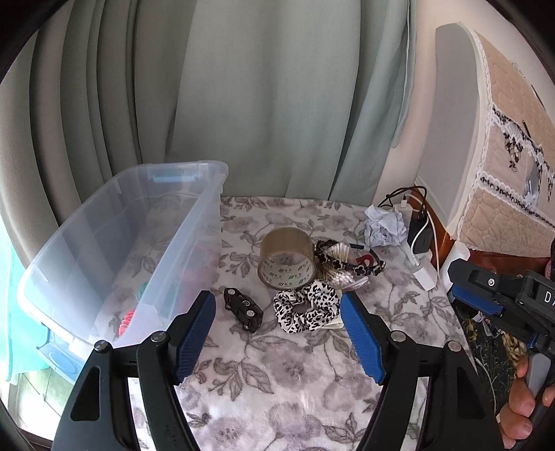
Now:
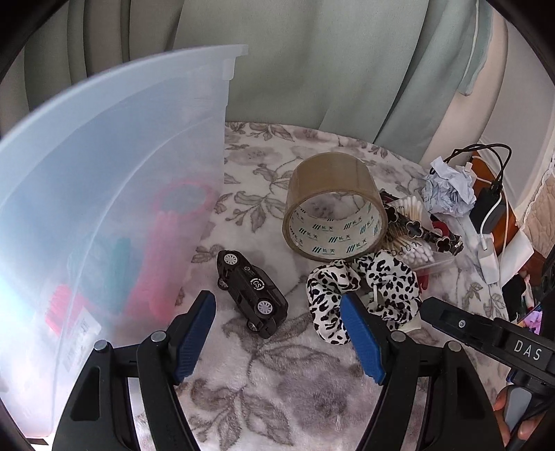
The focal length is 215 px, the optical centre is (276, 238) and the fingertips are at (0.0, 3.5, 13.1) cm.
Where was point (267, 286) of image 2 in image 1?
[251, 304]
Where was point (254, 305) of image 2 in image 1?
[244, 313]
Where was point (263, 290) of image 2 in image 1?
[249, 306]
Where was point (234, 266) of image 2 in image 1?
[233, 295]
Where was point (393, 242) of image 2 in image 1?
[326, 273]
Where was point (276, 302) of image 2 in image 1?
[256, 311]
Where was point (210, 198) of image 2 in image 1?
[215, 258]
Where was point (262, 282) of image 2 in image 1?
[248, 302]
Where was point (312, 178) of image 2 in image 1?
[272, 244]
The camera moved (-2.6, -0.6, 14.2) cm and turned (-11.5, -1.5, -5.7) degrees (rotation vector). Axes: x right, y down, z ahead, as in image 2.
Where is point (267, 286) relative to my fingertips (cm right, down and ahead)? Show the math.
Match in image 1: (251, 304)
Lens distortion: small
Corrected for the turn = (251, 304) rotated by (11.5, 1.5, 5.7) degrees = (253, 257)
Disparity in y = 257 − 286 = -29 px
Pixels from centre = 257 − 238 = 19 px
Depth = (focal length × move down − pixels from centre × move ahead) ÷ disparity = (215 × (-0.6) − 19 × 14.2) ÷ (-29) = (-129 − 269.8) ÷ (-29) = -398.8 ÷ (-29) = 13.8 cm
Right of the camera = (x − centre x) × depth ÷ focal length = (267 − 276) × 13.8 ÷ 215 = -0.6 cm
Down from the camera = (y − centre y) × depth ÷ focal length = (286 − 238) × 13.8 ÷ 215 = 3.1 cm
From the fingertips = (right, down, depth) − fingertips = (-0.6, 3.1, 13.8) − (0.0, 3.5, 13.1) = (-0.6, -0.4, 0.7) cm
If I closed now, would that point be between the fingertips? maybe
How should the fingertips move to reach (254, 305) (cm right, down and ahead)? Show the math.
Match in image 1: (244, 313)
Lens distortion: too large to triangulate
Estimated depth ≈ 13.8 cm
Right of the camera ≈ -1.5 cm
Down from the camera ≈ 4.5 cm
From the fingertips = (right, down, depth) − fingertips = (-1.5, 4.5, 13.8) − (0.0, 3.5, 13.1) = (-1.5, 1.0, 0.7) cm
If I closed now, would that point be between the fingertips? maybe
